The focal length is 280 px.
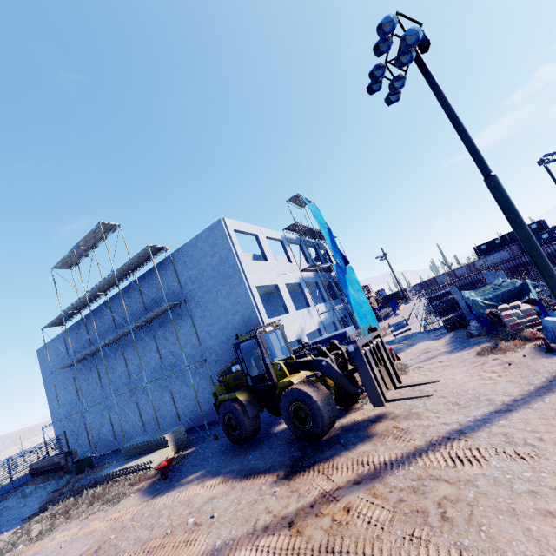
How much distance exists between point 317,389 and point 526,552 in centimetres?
612

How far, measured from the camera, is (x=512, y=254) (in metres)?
57.1

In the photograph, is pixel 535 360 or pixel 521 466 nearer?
pixel 521 466

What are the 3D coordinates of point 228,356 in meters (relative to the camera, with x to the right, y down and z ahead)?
(-3.13, 4.93, 17.42)

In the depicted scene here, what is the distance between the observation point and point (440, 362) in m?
12.5

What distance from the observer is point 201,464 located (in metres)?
11.8

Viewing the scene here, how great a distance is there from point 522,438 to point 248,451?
9.00 meters

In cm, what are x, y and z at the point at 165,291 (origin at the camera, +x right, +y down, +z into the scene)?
(-811, 97, 2003)

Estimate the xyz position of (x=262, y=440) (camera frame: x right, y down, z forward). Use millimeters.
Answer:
(-634, 6793, 11594)

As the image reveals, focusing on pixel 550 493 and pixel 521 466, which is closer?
pixel 550 493

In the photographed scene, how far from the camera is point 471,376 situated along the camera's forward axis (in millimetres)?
9820

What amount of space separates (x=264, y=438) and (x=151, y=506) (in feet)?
14.8

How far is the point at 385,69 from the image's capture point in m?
9.89

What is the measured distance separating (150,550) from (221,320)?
11.4 metres

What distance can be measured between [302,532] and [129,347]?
2059 cm

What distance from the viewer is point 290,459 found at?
8922 millimetres

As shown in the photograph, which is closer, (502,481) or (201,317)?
(502,481)

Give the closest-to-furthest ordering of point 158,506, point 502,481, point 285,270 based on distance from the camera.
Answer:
point 502,481 → point 158,506 → point 285,270

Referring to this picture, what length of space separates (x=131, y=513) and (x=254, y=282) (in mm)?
11583

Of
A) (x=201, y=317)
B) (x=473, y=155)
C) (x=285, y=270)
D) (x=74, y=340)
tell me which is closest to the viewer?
(x=473, y=155)

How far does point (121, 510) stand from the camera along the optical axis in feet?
33.4

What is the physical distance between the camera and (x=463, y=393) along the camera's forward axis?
884cm

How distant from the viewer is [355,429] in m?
9.18
